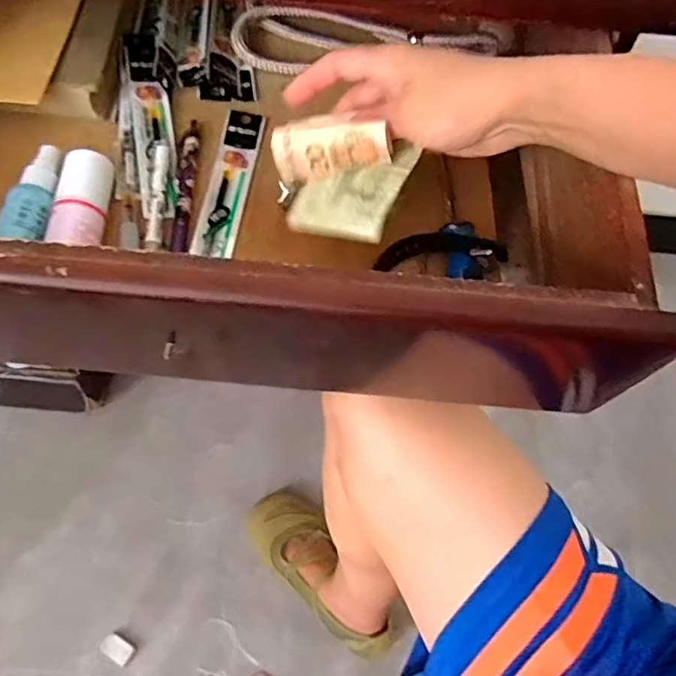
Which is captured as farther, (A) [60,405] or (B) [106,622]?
(A) [60,405]

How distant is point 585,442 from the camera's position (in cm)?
93.4

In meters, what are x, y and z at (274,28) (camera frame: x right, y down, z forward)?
(-0.056, -0.267, 0.497)

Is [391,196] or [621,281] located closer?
[621,281]

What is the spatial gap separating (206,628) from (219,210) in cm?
57.3

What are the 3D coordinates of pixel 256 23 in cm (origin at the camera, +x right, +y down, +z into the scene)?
(-7.1, -27.2, 49.8)

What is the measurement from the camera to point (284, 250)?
428mm

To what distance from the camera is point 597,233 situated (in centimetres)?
34.5

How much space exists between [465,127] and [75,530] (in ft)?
2.497

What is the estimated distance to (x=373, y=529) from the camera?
0.490 metres

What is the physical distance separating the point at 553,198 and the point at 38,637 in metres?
0.774

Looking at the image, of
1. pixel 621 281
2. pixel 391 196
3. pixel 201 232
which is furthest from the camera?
pixel 201 232

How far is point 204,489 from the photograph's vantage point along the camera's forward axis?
0.850 meters

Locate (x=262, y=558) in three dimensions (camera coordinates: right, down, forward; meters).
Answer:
(-0.103, 0.293, 0.794)

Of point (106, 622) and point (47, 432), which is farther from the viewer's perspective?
point (47, 432)

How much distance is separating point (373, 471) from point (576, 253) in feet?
0.711

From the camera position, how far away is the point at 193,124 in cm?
45.2

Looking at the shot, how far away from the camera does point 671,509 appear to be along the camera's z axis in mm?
905

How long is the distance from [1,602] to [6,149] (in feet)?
1.998

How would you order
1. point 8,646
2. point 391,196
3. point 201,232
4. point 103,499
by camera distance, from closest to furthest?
point 391,196 → point 201,232 → point 8,646 → point 103,499

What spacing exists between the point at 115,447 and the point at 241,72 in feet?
1.955

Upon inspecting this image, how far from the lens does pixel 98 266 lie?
27.3cm

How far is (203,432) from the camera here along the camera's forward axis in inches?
34.98
